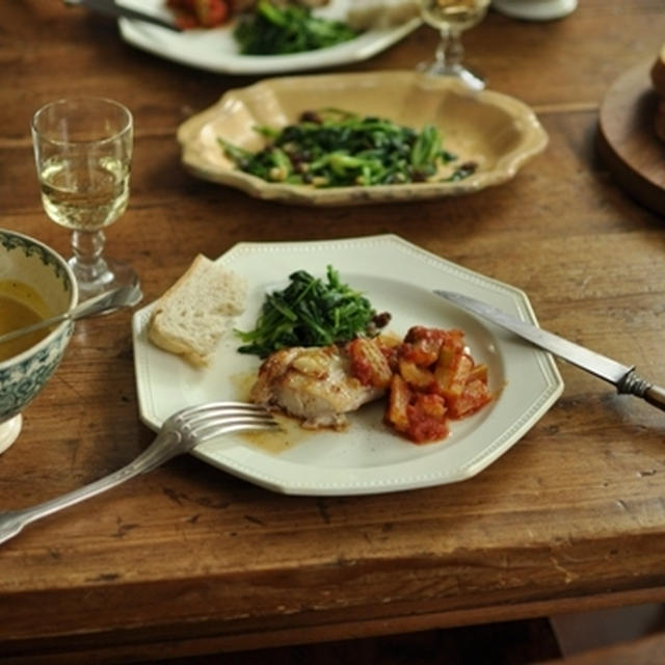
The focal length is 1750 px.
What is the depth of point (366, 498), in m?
1.003
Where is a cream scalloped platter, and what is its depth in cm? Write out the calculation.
Location: (365, 96)
Opposite edges: (178, 133), (542, 130)
Size in pixels = √((542 - 178)² + (133 - 130)²) = 364 px
Physical size ≈ 27.8 cm
Depth = focal length · physical size / size in pixels = 1750 · 27.8 / 364 = 133.7 cm
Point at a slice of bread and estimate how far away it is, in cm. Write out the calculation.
Location: (196, 311)
Opposite edges: (168, 350), (227, 269)
Size in pixels = √((227 - 168)² + (350 - 269)²) = 100 px
Physical size ≈ 6.3 cm
Depth = focal length · physical size / size in pixels = 1750 · 6.3 / 100 = 110.2 cm
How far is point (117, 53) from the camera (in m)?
1.466
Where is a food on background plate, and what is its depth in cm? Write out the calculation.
Location: (349, 152)
Opposite edges: (222, 148), (476, 166)
Size in pixels = √((476 - 222)² + (166 - 148)²) = 255 px
Physical size ≈ 18.9 cm
Depth = focal length · physical size / size in pixels = 1750 · 18.9 / 255 = 129.7 cm
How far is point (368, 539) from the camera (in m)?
0.980
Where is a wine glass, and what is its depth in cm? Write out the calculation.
Location: (85, 182)
Opposite edges: (77, 99), (100, 292)
Size in pixels = √((100 - 77)² + (292 - 99)²) = 194 px
Physical size ≈ 12.7 cm
Depth = focal length · physical size / size in pixels = 1750 · 12.7 / 194 = 114.6 cm
